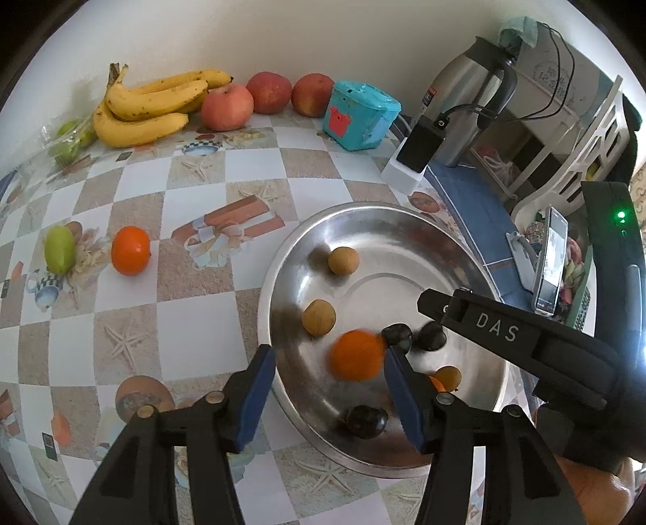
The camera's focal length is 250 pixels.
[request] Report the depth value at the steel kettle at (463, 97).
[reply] 28.2 centimeters
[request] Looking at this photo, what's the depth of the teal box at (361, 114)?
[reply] 25.6 centimeters
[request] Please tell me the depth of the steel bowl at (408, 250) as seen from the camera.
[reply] 24.5 centimeters
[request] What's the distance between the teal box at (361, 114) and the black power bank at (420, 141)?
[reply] 8.1 centimeters
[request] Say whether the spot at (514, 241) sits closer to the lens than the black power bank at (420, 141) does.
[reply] nope
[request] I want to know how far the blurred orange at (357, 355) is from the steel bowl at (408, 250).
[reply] 13.3 centimeters
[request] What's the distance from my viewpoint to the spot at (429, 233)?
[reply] 23.8 centimeters
